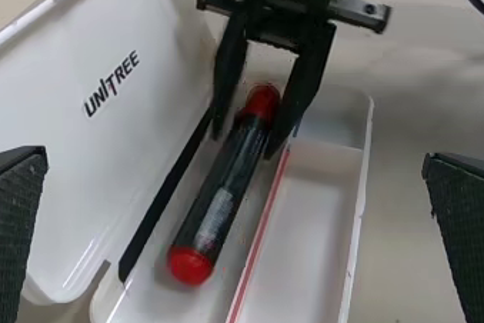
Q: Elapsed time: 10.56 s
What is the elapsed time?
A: The elapsed time is 10.56 s.
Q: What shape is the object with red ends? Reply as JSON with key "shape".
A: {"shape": "cylinder"}
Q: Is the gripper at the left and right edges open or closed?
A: The gripper at the left and right edges is open.
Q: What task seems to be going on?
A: A robot gripper seems to be picking up or placing a black and red object in a white case.
